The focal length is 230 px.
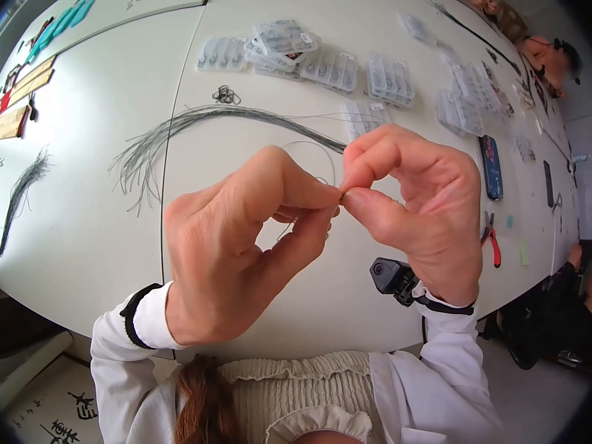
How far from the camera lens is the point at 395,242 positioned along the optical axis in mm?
93

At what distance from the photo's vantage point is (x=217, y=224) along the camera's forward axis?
70mm

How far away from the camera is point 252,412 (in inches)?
5.75

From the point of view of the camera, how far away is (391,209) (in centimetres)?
9.0

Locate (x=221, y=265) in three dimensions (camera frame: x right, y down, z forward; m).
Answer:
(-0.025, 0.015, 0.074)

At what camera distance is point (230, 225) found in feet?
0.233

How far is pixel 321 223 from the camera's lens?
3.94 inches

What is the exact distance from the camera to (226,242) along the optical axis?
2.79 inches

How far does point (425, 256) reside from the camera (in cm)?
9.3

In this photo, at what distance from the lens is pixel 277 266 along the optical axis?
0.099 metres
